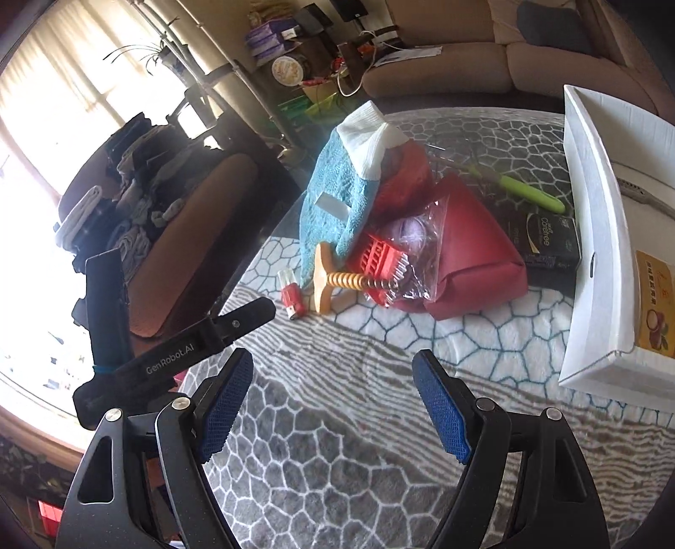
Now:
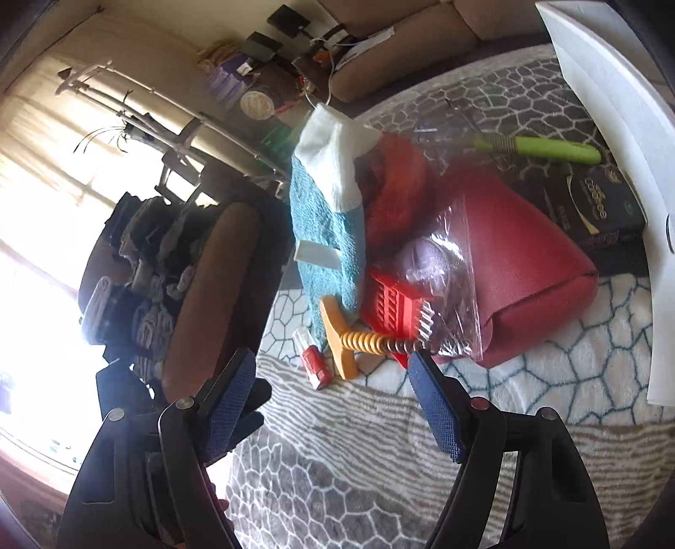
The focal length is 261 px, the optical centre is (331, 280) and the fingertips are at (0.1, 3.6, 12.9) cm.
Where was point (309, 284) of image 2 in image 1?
[306, 233]
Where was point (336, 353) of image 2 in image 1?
[318, 289]
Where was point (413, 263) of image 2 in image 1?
[400, 231]
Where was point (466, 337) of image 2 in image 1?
[426, 285]
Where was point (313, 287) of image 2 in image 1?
[310, 236]
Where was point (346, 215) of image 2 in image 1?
[368, 182]
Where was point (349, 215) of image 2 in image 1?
[370, 183]
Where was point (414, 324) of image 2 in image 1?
[391, 270]
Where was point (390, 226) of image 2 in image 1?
[392, 202]
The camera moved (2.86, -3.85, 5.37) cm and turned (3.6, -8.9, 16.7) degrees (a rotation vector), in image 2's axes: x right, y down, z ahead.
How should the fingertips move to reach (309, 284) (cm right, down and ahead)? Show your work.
Same point in image 1: (306, 233)
Lens distortion: small
Corrected for the turn = (306, 233) rotated by (-3.6, 8.9, -16.7) degrees = (336, 253)
Shift in y = 253 - 284 = -31 px
Pixels from centre = 253 - 280 = -27 px
Depth = (focal length × move down - pixels from centre × move ahead) / shift = (261 × (-3.85) - (-27) × 5.37) / (-31) = (-1004.85 - (-144.99)) / (-31) = -859.86 / (-31) = 27.7 cm
Right of the camera = (x - centre x) × depth / focal length = (309 - 331) × 27.7 / 261 = -2.3 cm
Down from the camera = (y - centre y) × depth / focal length = (284 - 280) × 27.7 / 261 = 0.4 cm
Offset = (right, down, depth) - fingertips = (-2.3, 0.4, 27.7) - (0.1, 3.6, 12.9) = (-2.4, -3.2, 14.8) cm
Is that point where the fingertips would close? no
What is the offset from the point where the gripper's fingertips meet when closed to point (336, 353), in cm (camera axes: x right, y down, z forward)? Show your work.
Same point in image 1: (318, 289)
Lens distortion: small
Corrected for the turn = (318, 289) rotated by (-3.6, 8.9, -16.7) degrees = (364, 303)
Shift in y = 303 - 353 = -50 px
Pixels from centre = 303 - 280 = 23 px
Depth = (focal length × move down - pixels from centre × move ahead) / shift = (261 × (-3.85) - 23 × 5.37) / (-50) = (-1004.85 - 123.51) / (-50) = -1128.36 / (-50) = 22.6 cm
Right of the camera ≈ 0.5 cm
Down from the camera ≈ 6.5 cm
Offset = (right, down, depth) - fingertips = (0.5, 6.5, 22.6) - (0.1, 3.6, 12.9) = (0.4, 2.9, 9.7) cm
Is that point where the fingertips would close? no
